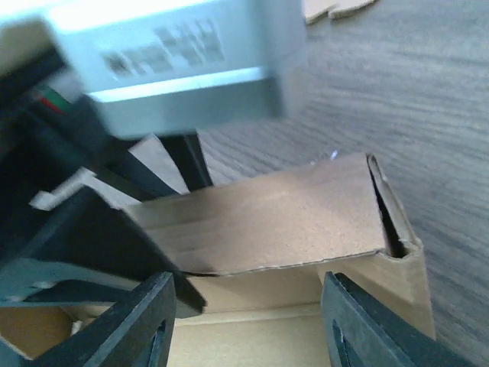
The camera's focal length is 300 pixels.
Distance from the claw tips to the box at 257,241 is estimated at 2.2 cm.
